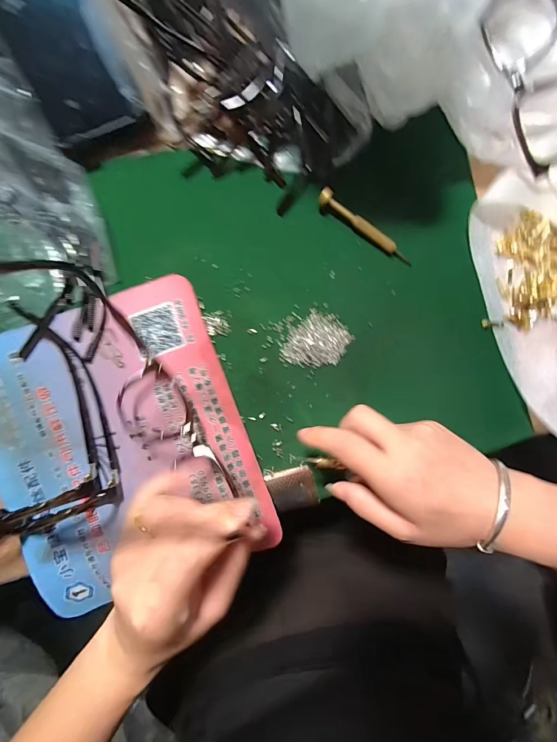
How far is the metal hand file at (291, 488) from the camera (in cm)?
28.5
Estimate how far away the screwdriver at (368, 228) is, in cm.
28.5
